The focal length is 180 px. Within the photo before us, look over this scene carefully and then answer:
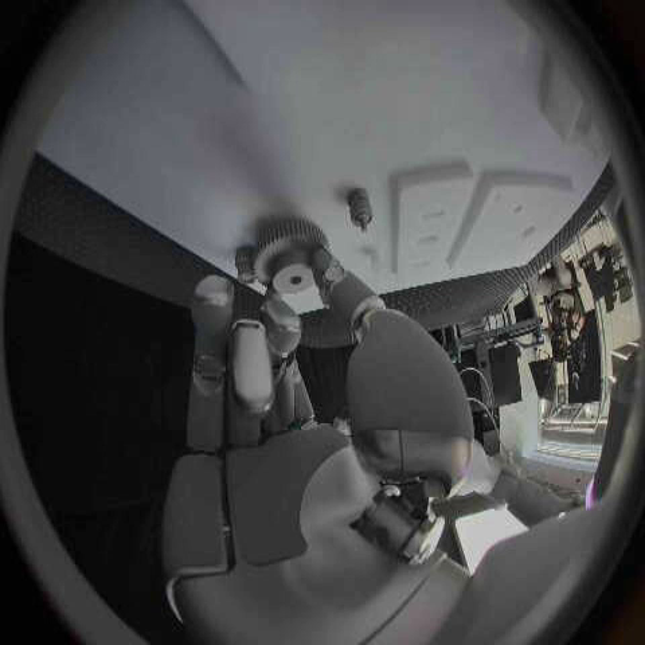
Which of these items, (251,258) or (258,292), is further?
(258,292)

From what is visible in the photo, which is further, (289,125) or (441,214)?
(441,214)

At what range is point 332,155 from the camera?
7.8 cm

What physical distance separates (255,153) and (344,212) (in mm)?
66

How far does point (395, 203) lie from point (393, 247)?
5.5 cm

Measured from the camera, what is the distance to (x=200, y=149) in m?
0.06

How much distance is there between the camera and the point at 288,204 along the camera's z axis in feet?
0.35

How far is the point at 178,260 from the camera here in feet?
0.46

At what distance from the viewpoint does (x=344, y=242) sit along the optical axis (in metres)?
0.14

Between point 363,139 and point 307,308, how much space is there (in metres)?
0.23

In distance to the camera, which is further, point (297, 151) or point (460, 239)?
point (460, 239)

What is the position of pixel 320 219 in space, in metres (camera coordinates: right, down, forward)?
(0.002, -0.058, 0.121)

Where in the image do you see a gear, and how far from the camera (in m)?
(289, 257), 0.123 m

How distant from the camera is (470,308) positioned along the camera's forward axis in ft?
1.18

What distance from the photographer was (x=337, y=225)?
12.6 cm

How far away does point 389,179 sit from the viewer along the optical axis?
0.09 metres

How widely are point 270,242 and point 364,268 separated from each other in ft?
0.35

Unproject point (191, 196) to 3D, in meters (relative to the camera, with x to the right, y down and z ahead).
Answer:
(-0.078, -0.062, 0.085)
